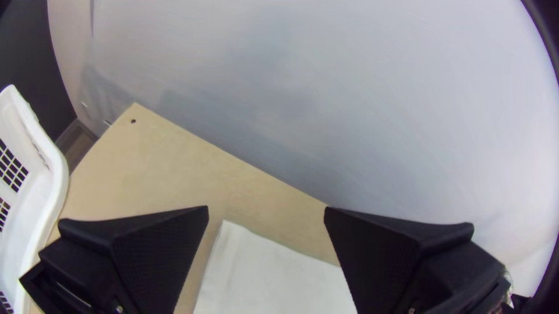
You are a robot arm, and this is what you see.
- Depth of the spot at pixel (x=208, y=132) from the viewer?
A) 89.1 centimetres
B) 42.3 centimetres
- B)
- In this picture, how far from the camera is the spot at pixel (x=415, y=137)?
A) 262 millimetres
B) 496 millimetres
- A)
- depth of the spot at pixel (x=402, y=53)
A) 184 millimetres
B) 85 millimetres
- A)
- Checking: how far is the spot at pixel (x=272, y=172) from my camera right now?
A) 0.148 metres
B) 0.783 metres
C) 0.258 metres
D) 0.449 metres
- D)
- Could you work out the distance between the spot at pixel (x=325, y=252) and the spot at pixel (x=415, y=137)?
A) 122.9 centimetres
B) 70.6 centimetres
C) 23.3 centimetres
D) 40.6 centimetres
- C)
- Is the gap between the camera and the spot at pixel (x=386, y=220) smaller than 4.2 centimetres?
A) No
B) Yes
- A)
